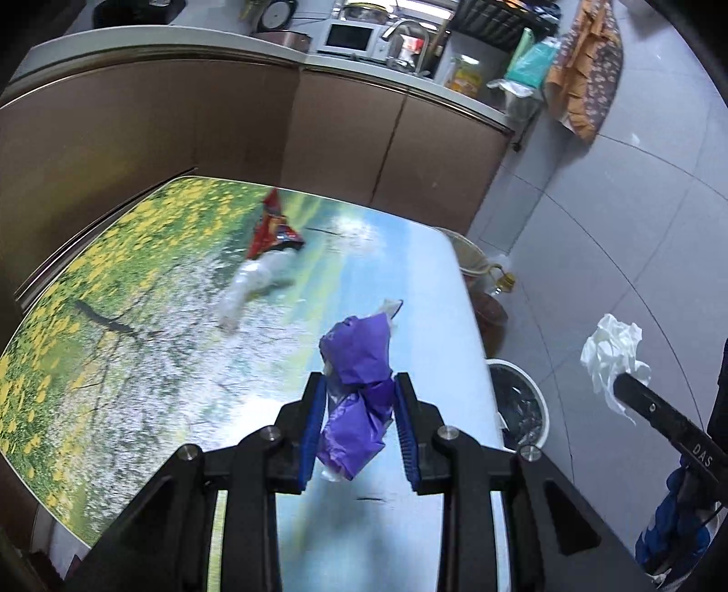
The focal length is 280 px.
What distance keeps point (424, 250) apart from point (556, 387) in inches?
18.86

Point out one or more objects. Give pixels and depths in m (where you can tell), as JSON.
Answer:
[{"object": "crumpled clear plastic bag", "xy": [247, 275]}, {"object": "red snack wrapper", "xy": [273, 230], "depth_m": 0.316}]

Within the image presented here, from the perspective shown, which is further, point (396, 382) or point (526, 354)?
point (526, 354)

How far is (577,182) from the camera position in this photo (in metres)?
0.609

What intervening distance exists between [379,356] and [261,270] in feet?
0.689

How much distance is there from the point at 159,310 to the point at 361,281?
0.244 m

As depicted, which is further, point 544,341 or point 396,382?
point 544,341

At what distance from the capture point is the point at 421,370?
10.85 inches

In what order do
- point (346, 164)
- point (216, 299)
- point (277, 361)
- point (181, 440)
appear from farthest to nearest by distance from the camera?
point (346, 164)
point (216, 299)
point (277, 361)
point (181, 440)

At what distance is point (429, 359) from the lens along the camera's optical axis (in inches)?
11.40

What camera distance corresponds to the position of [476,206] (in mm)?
1092

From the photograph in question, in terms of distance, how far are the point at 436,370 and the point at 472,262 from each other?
2.728 ft

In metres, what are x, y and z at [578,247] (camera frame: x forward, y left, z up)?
(0.582, -0.600, 0.161)

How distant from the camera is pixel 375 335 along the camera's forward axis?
11.4cm

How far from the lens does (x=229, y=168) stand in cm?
75.5

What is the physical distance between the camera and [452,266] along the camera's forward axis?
17.47 inches

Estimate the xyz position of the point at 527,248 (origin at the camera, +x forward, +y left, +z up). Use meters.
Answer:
(0.872, -0.605, 0.209)

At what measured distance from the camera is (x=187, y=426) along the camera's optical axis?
0.173 meters
